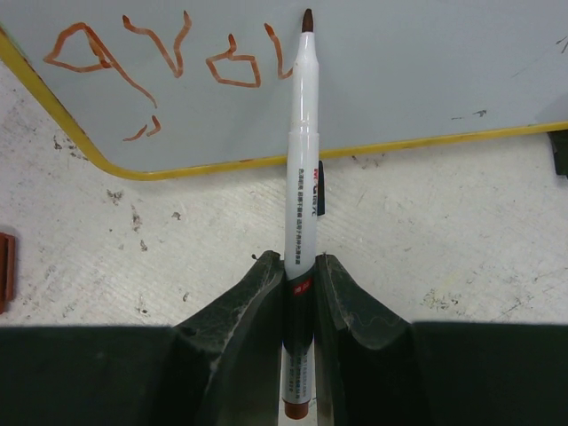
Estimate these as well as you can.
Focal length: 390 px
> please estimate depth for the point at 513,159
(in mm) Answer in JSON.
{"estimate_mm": 200}
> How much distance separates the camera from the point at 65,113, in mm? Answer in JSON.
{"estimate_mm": 137}
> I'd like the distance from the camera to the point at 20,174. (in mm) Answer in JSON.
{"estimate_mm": 203}
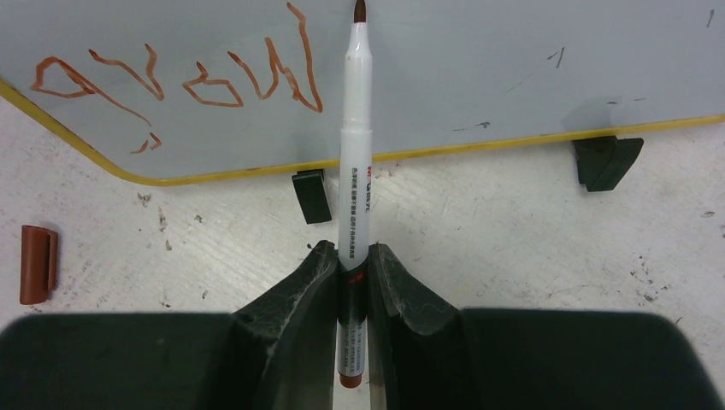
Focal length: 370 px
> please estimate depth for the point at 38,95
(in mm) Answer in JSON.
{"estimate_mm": 121}
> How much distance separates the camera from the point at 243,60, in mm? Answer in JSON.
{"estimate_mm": 118}
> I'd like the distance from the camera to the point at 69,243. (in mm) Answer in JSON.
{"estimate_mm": 205}
